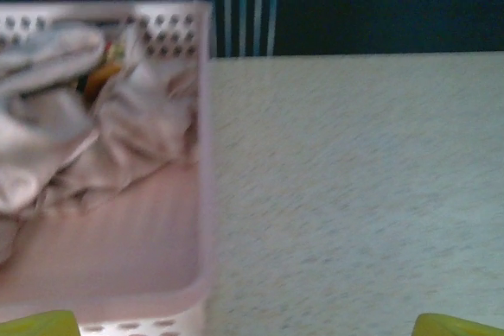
> How far does the TCP still need to travel forward to reach the level of the t-shirts at pixel (x=67, y=141), in millimetres?
141 millimetres
> How much do the fingers need to go left or right to get in line with the t-shirts at pixel (x=67, y=141), in millimetres?
115 millimetres left
